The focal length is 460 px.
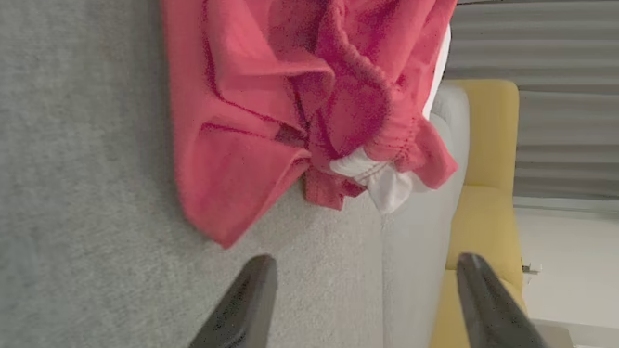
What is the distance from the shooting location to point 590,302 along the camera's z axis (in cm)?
193.8

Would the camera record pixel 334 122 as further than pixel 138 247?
Yes

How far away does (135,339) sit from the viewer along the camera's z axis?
0.432 ft

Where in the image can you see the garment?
(291, 58)

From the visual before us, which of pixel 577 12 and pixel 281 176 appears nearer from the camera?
pixel 281 176

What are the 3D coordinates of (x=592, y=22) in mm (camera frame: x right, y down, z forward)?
(2023, -1096, 3154)

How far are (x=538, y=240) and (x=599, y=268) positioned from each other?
46.3cm

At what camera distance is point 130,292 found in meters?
0.130

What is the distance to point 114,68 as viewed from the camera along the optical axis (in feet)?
0.414

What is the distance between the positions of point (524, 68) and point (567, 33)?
365 millimetres

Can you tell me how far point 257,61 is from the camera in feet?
0.386

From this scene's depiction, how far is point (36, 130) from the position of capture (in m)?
0.109

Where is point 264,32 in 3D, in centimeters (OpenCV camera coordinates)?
(-1.3, -4.1, 14.2)

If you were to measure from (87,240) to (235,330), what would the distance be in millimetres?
58

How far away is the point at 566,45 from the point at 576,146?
762 mm

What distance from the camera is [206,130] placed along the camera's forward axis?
13.1 cm

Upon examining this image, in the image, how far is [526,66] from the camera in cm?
337.6

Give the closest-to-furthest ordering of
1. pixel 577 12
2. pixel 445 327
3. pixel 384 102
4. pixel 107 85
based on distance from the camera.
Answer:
pixel 107 85 < pixel 384 102 < pixel 445 327 < pixel 577 12
